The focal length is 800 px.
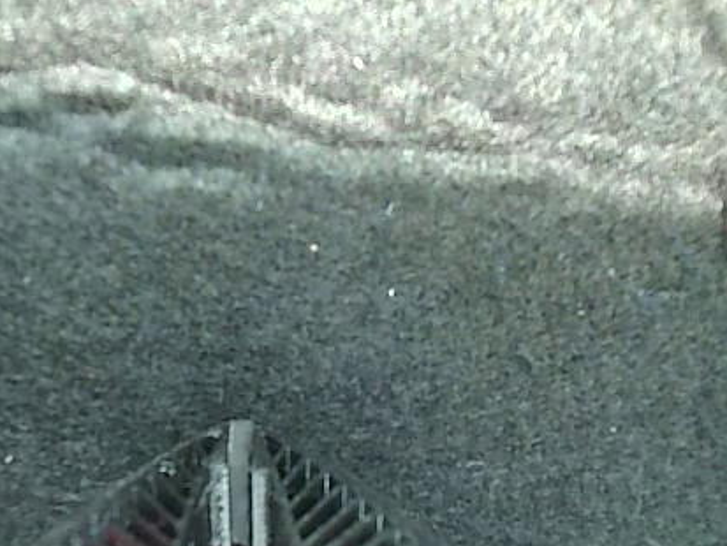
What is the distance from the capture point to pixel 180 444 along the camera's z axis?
0.386 feet

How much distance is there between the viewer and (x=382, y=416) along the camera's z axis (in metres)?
0.132

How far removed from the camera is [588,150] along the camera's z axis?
13.3 centimetres

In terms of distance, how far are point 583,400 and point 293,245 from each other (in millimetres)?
55

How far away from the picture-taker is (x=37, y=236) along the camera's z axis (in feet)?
0.389

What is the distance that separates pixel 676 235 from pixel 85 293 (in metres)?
0.096

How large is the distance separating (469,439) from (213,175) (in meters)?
0.060

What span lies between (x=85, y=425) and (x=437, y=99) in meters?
0.075

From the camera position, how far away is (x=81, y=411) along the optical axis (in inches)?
4.82

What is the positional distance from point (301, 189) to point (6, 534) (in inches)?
2.85

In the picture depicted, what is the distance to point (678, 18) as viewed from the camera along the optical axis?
0.431 feet

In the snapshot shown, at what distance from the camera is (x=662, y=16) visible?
13.1 cm

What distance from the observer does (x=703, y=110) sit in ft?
0.440

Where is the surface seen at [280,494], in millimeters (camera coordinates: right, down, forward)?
(-11, 30, 108)

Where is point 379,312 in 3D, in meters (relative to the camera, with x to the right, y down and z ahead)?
(0.003, 0.006, 0.131)

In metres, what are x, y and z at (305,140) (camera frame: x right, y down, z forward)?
(-0.009, -0.021, 0.126)

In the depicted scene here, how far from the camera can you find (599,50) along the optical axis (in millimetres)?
131

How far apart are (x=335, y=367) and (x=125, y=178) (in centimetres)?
4.4
